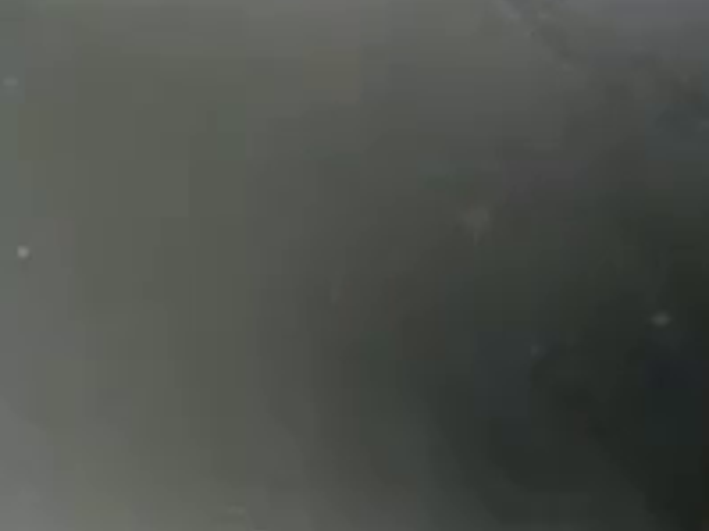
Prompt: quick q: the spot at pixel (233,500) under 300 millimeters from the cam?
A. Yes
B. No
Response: A

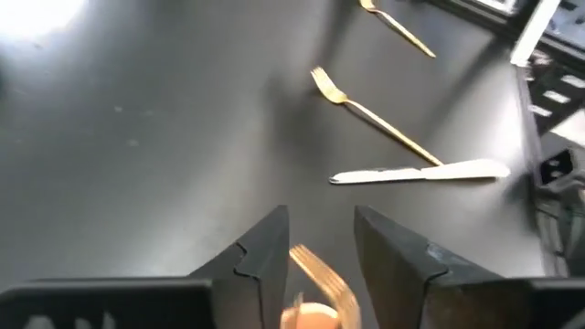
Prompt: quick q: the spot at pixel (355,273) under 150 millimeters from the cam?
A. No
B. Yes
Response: A

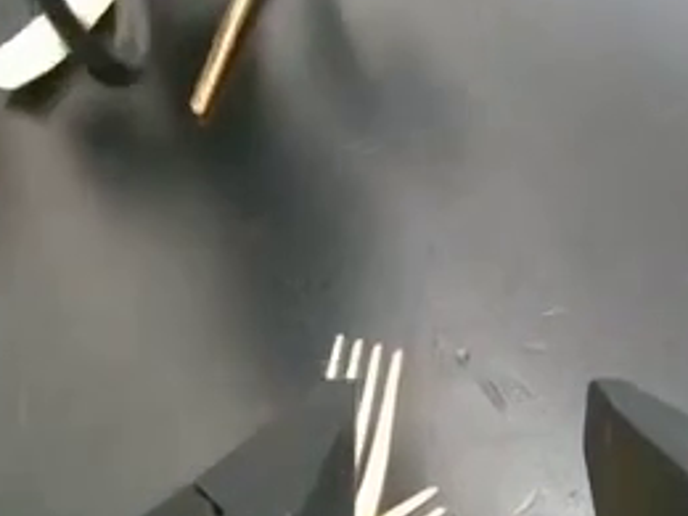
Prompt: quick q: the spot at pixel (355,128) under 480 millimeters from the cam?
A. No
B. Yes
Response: B

